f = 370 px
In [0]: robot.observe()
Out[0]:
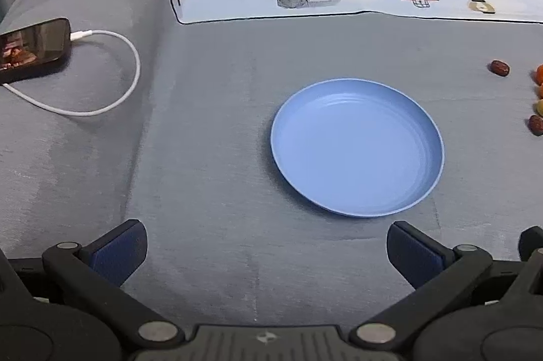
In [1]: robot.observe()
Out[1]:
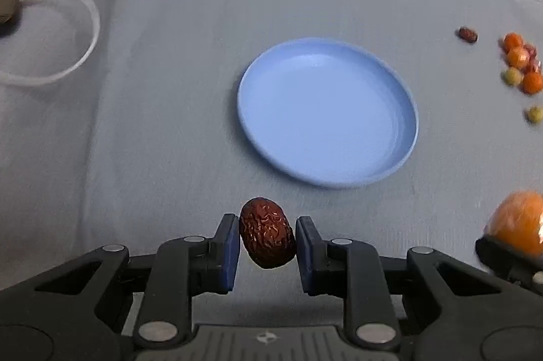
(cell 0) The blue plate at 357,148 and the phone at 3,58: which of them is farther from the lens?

the blue plate

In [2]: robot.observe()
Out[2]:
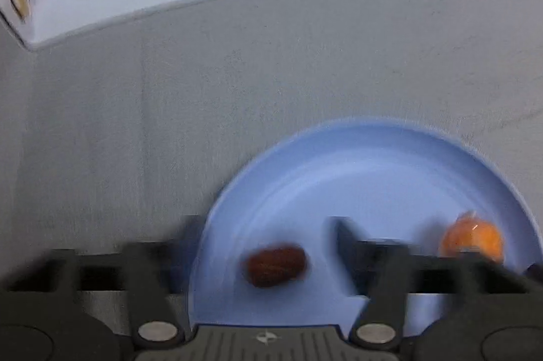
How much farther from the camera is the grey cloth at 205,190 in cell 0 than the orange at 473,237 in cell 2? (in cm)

23.1 centimetres

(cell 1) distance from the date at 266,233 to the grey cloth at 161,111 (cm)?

29.1 centimetres

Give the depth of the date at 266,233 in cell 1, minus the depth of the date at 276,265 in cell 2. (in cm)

-4.7 centimetres

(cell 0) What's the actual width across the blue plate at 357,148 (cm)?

19.9 centimetres

